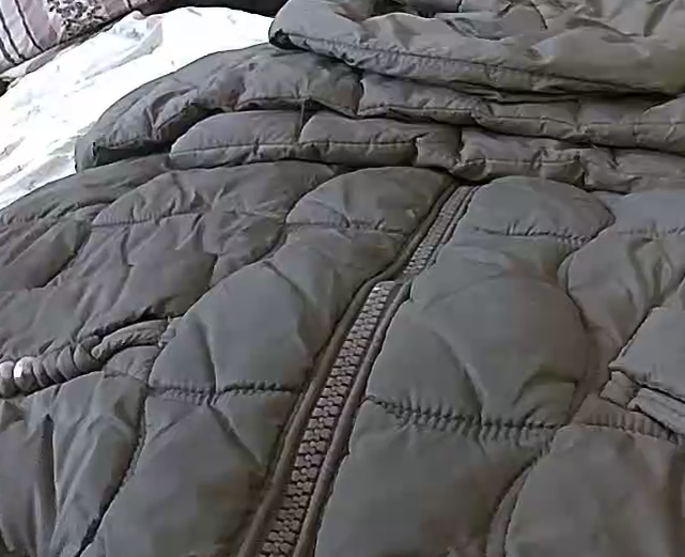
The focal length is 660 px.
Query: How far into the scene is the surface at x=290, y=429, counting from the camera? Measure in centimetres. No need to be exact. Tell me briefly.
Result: Approximately 15 centimeters.
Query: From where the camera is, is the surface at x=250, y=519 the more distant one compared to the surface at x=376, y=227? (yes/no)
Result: no
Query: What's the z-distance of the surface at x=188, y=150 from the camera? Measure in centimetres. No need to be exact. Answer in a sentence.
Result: It's about 32 centimeters away.
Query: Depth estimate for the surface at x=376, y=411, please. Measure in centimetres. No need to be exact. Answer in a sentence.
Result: I'd say 15 centimeters.
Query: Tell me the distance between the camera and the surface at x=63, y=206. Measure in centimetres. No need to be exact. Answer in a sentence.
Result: It's about 31 centimeters away.
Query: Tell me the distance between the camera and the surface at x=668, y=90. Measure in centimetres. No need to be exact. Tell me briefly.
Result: 27 centimeters, roughly.
